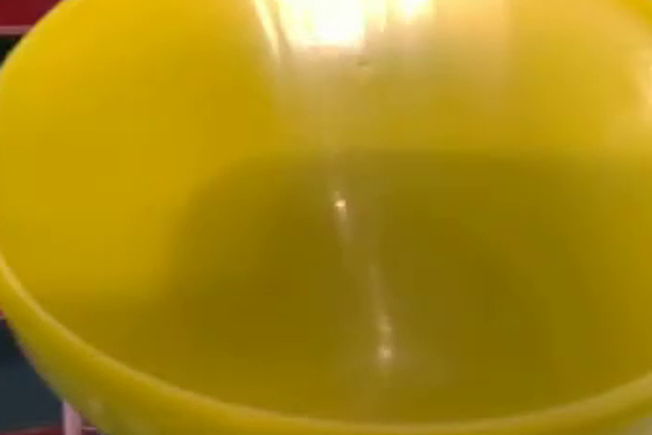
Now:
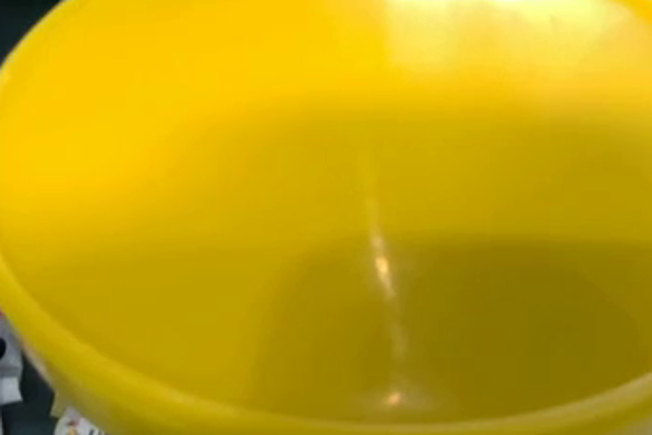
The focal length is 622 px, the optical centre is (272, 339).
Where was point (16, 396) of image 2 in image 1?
out of view
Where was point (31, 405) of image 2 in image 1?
out of view
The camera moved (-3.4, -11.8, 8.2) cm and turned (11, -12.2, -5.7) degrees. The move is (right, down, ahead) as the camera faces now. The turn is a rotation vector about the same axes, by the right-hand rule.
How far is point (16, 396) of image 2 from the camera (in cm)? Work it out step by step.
Same point in image 1: out of view, so can't triangulate
Depth ≈ 75.1 cm
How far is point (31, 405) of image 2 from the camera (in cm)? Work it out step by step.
Same point in image 1: out of view, so can't triangulate
Depth ≈ 76.4 cm
